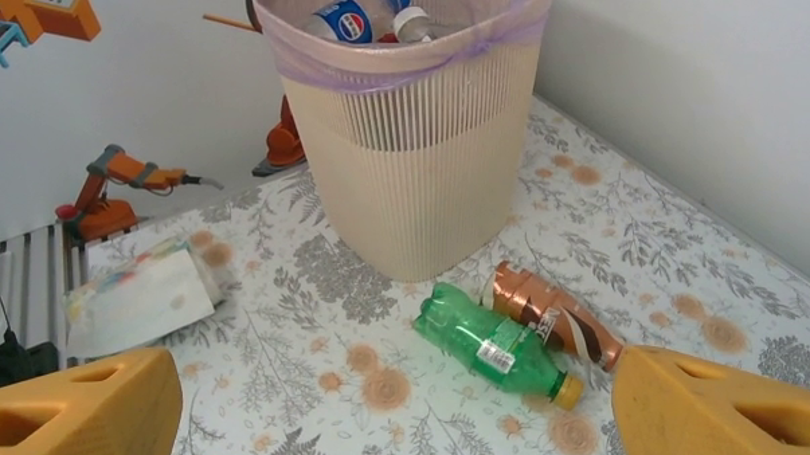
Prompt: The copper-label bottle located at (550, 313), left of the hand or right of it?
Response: right

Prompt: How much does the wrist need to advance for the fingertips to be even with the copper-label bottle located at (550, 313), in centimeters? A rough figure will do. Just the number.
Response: 32

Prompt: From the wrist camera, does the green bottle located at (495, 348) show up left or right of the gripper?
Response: right

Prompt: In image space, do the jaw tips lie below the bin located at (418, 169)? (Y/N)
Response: Y.

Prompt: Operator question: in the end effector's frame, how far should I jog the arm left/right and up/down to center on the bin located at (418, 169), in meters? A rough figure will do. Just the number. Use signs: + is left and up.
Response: [-0.02, -0.13]

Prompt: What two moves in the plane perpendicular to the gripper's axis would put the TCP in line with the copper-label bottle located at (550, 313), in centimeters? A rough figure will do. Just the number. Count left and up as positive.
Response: [-15, -26]

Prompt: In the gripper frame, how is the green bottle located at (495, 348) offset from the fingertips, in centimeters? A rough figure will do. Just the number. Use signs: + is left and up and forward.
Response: [-9, -27, 29]

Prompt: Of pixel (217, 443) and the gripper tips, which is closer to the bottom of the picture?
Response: Pixel (217, 443).

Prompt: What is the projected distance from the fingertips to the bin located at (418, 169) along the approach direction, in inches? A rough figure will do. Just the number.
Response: 15

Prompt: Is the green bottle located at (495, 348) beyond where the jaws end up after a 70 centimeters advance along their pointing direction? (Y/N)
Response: N.

